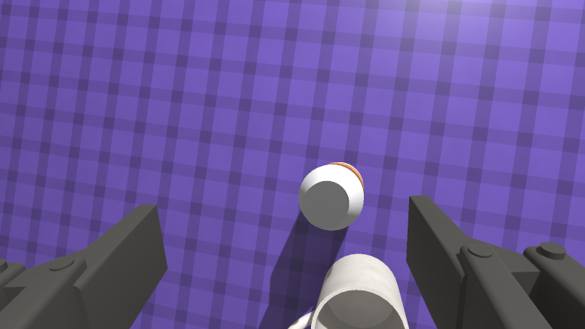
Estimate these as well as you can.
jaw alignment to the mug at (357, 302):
Right 2.2 in, down 7.3 in.
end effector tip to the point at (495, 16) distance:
12.7 in.
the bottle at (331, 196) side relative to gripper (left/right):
Right.
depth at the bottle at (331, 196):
8.8 in.
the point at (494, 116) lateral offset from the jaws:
Right 7.2 in.
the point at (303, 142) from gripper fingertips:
9.7 in.
